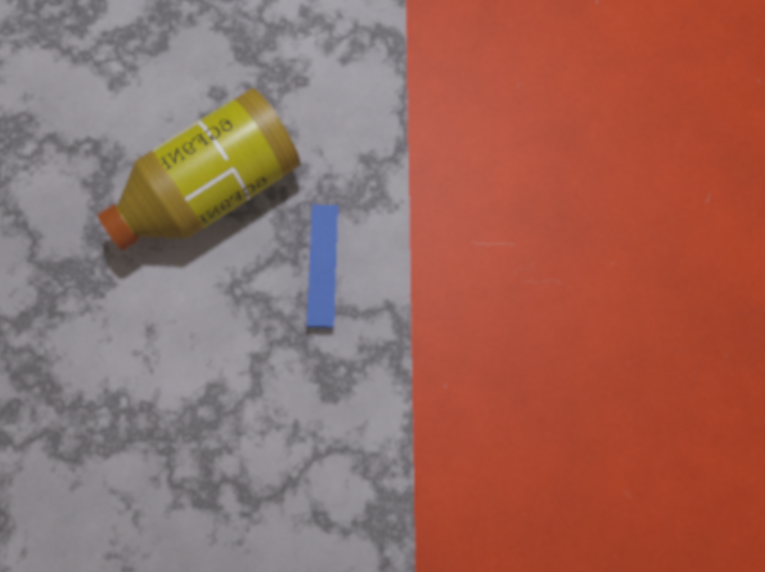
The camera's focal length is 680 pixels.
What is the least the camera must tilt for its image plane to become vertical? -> 78 deg
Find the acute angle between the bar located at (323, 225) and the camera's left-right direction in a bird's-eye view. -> 89 deg
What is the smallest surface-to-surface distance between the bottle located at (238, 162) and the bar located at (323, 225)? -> 27 mm
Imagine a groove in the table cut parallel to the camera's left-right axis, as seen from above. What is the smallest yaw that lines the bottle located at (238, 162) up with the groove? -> 36 deg
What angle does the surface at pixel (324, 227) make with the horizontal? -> 0 deg
